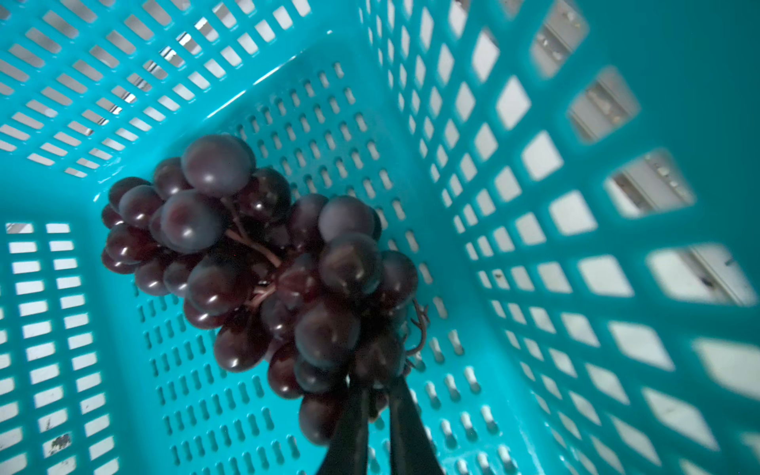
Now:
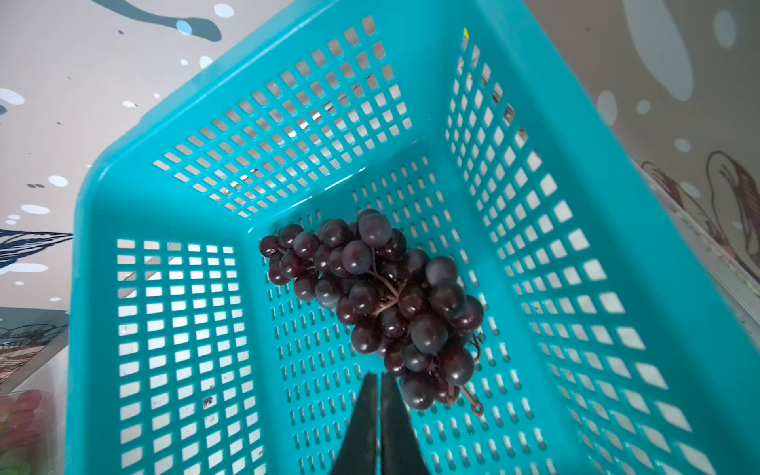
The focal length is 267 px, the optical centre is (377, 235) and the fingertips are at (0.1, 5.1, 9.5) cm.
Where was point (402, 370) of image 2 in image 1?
[295, 390]
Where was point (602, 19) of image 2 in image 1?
out of view
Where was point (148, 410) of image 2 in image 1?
out of view
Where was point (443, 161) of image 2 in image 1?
[362, 64]
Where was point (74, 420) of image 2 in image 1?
out of view
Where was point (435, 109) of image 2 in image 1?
out of view
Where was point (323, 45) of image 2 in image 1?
out of view
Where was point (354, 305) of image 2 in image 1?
[197, 299]
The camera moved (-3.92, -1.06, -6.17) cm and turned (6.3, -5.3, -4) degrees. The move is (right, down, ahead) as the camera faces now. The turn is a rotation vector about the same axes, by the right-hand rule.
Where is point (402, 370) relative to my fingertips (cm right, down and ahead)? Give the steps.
In image 1: (295, 390)
Lens distortion: small
With the camera's turn undone = (295, 390) rotated by (-6.3, 5.3, 4) degrees = (304, 421)
Disparity in x = 304 - 402 = -98 px
Pixels from centre = 304 - 377 = -73 px
Depth = (focal length · move right - pixels from centre · move ahead) / disparity = (267 · (-3.92) - (-73) · (-6.17)) / (-98) = (-1046.64 - 450.41) / (-98) = -1497.05 / (-98) = 15.3 cm
Right of the camera ≈ 1.4 cm
Down from the camera ≈ 7.3 cm
From the fingertips = (right, down, depth) - fingertips = (1.4, 7.3, 15.3) - (0.1, 5.1, 9.5) = (1.3, 2.2, 5.8) cm
Between the fingers? no
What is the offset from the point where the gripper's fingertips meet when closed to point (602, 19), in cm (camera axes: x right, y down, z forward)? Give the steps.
In image 1: out of view, so can't triangulate
Depth ≈ 16.1 cm
Right of the camera ≈ 13.6 cm
Down from the camera ≈ -12.1 cm
From the fingertips = (right, down, depth) - fingertips = (13.6, -12.1, 16.1) - (0.1, 5.1, 9.5) = (13.5, -17.2, 6.6) cm
Between the fingers? no
